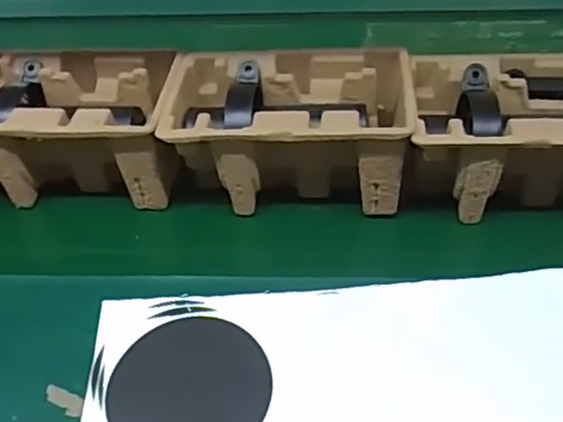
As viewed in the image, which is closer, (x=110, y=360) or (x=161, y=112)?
(x=110, y=360)

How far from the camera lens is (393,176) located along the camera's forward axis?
0.572 meters

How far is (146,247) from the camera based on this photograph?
687 mm

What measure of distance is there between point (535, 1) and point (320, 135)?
0.698 meters

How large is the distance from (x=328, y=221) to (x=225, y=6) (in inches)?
31.98

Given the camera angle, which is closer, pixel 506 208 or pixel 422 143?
pixel 422 143

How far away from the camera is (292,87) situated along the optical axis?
0.626 metres

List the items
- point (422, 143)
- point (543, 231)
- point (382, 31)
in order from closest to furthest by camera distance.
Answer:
point (422, 143)
point (543, 231)
point (382, 31)

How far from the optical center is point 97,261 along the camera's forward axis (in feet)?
2.277

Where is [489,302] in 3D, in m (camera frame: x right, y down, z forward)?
(0.132, 0.058, 0.398)

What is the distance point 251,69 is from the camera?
0.630 m

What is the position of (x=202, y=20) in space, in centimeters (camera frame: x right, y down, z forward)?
(-16.4, -39.8, 133.2)

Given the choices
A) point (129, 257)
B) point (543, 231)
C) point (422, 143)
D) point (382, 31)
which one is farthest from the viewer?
point (382, 31)

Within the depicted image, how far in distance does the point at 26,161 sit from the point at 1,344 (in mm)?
188

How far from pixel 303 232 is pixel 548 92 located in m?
0.282

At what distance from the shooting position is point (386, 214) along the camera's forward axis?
606 millimetres

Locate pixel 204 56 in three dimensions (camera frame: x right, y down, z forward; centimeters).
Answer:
(-7.8, -15.6, 64.5)

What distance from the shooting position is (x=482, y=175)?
0.559m

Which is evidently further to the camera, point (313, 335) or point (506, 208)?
point (506, 208)

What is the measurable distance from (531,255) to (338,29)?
79.7 centimetres

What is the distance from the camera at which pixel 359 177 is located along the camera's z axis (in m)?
0.582

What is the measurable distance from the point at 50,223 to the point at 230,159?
0.233 meters

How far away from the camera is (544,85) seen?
62.8 centimetres
